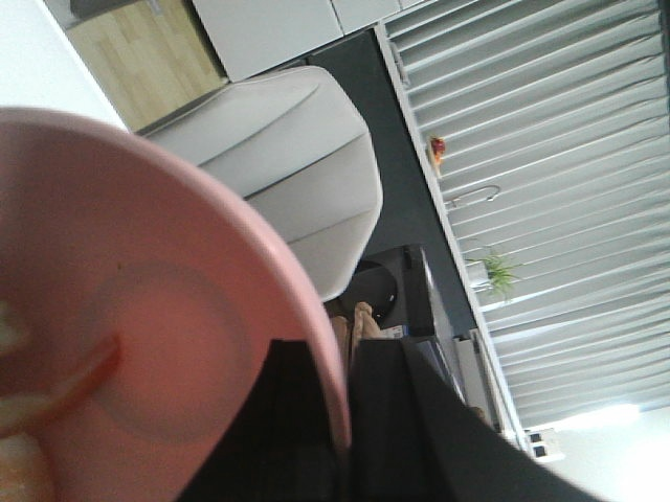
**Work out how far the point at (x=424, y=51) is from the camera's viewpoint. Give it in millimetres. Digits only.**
3360

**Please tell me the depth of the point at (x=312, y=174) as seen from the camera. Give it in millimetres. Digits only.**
1059

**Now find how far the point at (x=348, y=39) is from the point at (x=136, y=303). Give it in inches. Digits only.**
116.8

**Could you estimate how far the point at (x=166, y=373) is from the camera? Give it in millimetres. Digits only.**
160

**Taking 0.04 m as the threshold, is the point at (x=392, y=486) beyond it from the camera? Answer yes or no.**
Yes.

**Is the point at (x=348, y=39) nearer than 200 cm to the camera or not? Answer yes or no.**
No.

